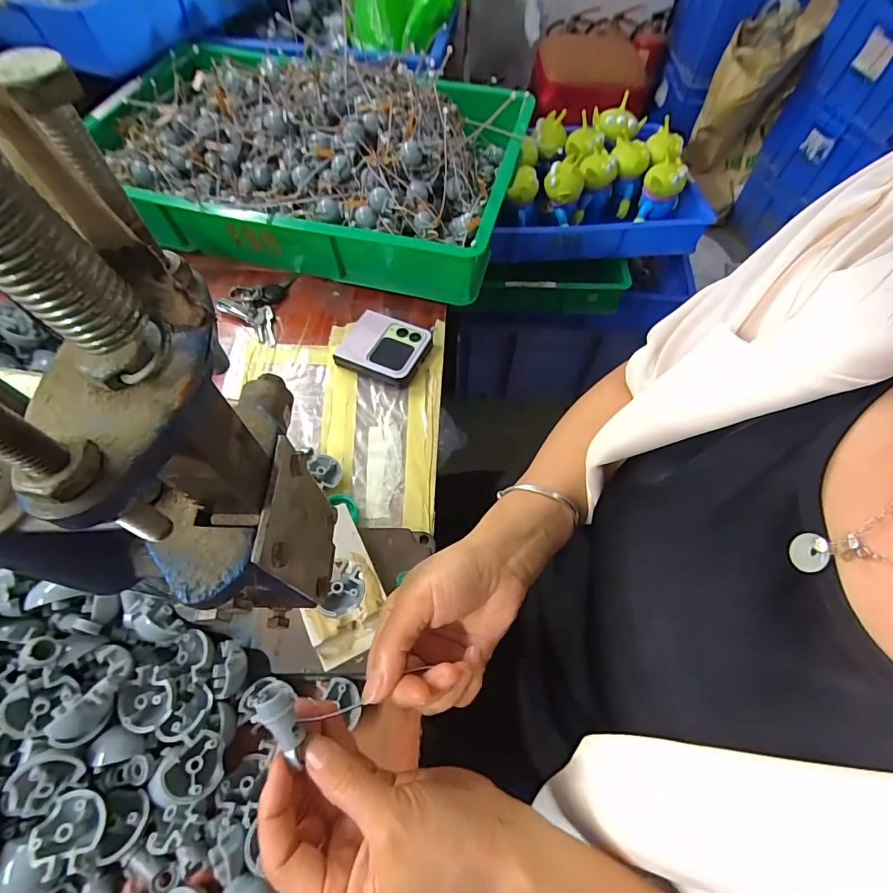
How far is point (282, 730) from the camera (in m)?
0.213
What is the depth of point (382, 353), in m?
0.470
